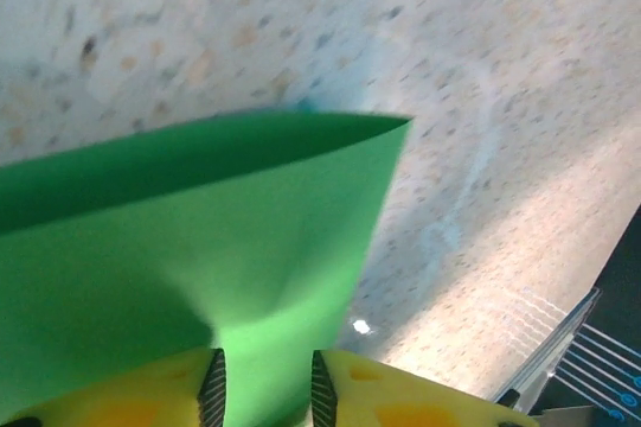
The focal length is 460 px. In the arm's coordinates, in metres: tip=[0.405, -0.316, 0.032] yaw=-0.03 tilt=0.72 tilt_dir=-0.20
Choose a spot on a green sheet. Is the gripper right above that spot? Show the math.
Green sheet: pixel (179, 249)
Going straight down, the gripper lands at: (225, 327)
Error right in the image ≈ -0.009 m
Error up in the image ≈ 0.028 m
Image right, in the arm's axes = (cos(yaw), sin(yaw)) = (cos(-0.03), sin(-0.03)) = (1.000, -0.030)
Image up, in the arm's axes = (-sin(yaw), cos(yaw)) = (0.030, 1.000)
Move = error right * image right + error up * image up = -0.009 * (1.000, -0.030) + 0.028 * (0.030, 1.000) = (-0.008, 0.028) m
Goal = tip + move = (0.405, -0.316) + (-0.008, 0.028) = (0.397, -0.288) m
Distance to move = sqrt((-0.008)^2 + 0.028^2) = 0.029 m
Lined up (within 0.02 m)? 0.029 >= 0.02, so no
